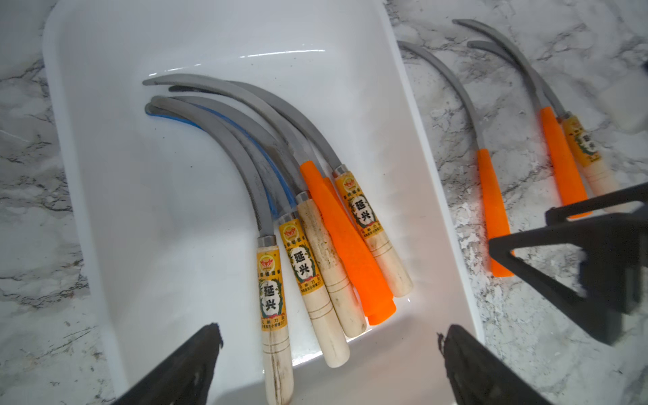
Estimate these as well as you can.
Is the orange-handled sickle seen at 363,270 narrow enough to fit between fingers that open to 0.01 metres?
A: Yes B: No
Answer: B
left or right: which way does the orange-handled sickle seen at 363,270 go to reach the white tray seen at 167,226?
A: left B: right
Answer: A
